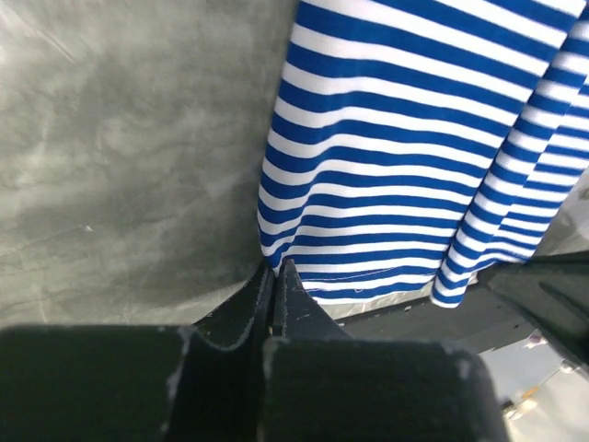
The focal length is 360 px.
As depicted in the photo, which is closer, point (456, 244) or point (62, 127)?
point (62, 127)

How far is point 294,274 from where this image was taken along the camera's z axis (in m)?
0.121

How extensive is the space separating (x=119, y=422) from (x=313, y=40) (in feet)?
0.310

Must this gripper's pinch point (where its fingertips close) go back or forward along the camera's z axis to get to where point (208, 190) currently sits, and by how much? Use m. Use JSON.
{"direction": "back", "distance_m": 0.032}

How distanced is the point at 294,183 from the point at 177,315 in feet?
0.252

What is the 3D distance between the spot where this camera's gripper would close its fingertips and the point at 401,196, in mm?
59

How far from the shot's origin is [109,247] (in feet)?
0.378

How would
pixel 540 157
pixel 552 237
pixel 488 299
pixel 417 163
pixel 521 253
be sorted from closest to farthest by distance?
pixel 417 163, pixel 540 157, pixel 521 253, pixel 552 237, pixel 488 299

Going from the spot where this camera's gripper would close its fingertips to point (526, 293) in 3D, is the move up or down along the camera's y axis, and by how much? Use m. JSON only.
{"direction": "down", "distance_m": 0.026}

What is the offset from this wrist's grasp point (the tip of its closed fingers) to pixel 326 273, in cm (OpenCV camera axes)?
(2.1, 0.5, 1.5)

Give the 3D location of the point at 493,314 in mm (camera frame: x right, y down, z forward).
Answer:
(176, 80, 313)

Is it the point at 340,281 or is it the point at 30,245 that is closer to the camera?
the point at 30,245

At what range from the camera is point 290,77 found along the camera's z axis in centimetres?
10.1

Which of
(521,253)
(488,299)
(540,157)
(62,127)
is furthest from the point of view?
(488,299)

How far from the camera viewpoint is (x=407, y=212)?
157 millimetres

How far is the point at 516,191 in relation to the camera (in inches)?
6.31

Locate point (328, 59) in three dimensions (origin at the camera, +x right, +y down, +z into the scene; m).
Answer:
(0.009, -0.044, 0.097)

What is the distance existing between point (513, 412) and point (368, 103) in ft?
2.941

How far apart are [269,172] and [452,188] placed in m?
0.087

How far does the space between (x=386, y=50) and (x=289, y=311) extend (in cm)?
7.9

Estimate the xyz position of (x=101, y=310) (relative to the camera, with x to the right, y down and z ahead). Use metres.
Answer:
(-0.069, 0.032, 0.130)

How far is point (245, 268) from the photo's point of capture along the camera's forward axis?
0.485 ft

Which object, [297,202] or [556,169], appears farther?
[556,169]

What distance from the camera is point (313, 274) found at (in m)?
0.162

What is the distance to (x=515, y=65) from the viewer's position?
12.6 centimetres

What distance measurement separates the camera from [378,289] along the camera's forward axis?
0.615ft

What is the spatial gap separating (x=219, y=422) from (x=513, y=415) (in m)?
0.955
